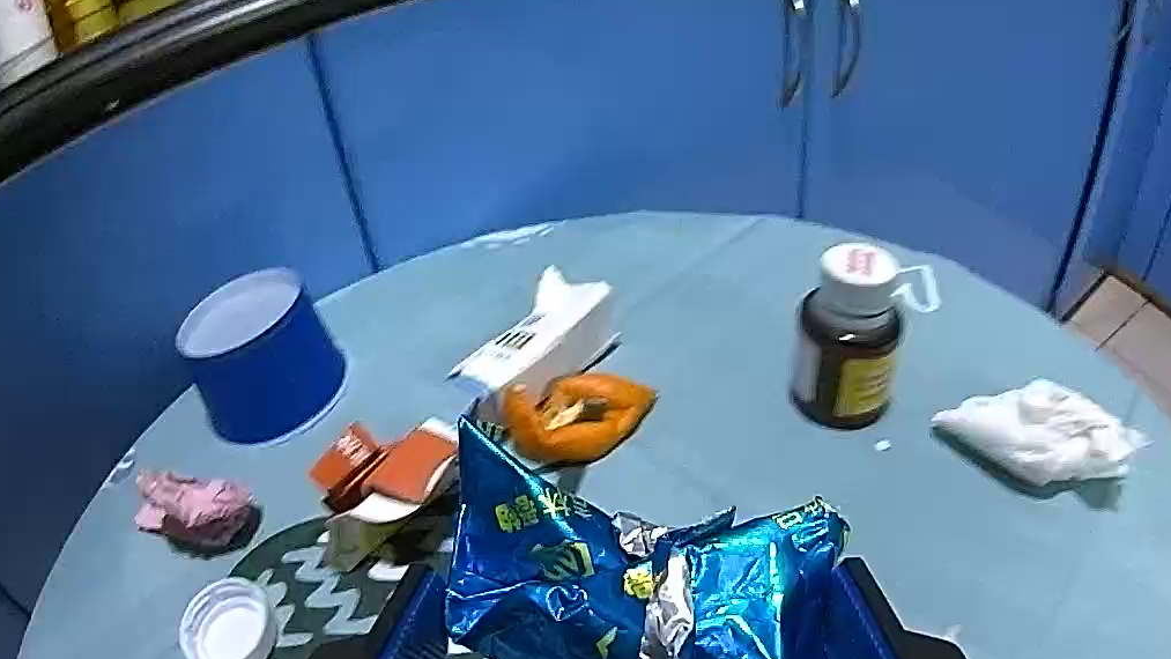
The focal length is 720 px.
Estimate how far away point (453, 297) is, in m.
0.384
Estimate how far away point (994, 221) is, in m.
0.867
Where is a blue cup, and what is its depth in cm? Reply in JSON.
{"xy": [254, 345], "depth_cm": 28.4}
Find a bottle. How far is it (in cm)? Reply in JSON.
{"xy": [845, 318], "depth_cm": 26.5}
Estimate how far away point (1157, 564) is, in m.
0.225
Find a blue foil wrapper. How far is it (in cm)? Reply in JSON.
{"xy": [704, 621], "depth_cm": 10.7}
